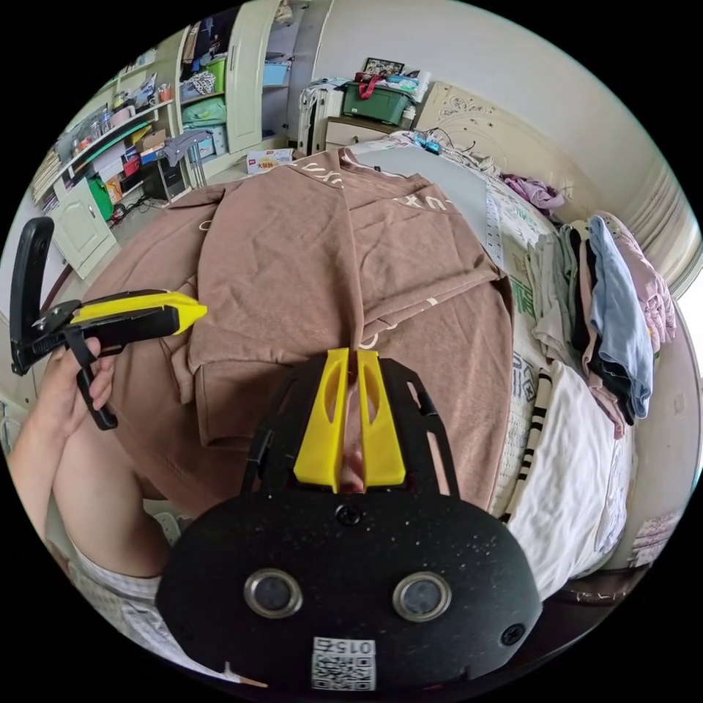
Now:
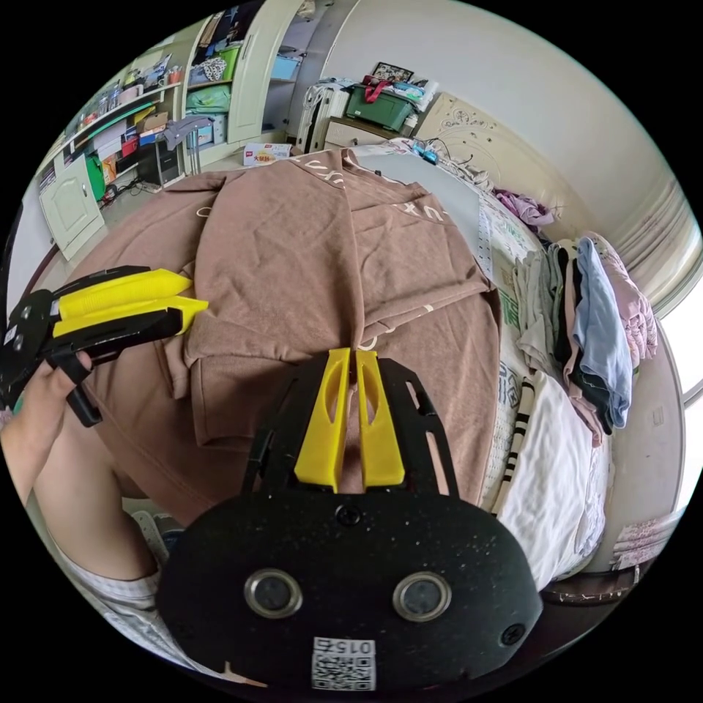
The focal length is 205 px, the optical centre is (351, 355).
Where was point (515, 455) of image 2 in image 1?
[532, 451]
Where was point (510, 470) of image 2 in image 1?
[525, 468]
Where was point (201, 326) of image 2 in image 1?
[201, 334]
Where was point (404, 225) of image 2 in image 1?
[406, 219]
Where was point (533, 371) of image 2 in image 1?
[550, 361]
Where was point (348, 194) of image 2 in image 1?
[347, 193]
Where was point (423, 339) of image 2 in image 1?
[427, 334]
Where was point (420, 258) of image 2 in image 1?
[423, 250]
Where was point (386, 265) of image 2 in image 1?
[386, 261]
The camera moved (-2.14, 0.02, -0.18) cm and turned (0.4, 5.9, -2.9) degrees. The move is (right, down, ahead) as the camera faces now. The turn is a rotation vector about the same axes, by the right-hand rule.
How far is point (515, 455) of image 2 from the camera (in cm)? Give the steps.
Same point in image 1: (532, 451)
Lens distortion: too large to triangulate
Depth ≈ 22.8 cm
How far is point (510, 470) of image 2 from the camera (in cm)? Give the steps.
Same point in image 1: (525, 468)
Lens distortion: too large to triangulate
Depth ≈ 21.8 cm
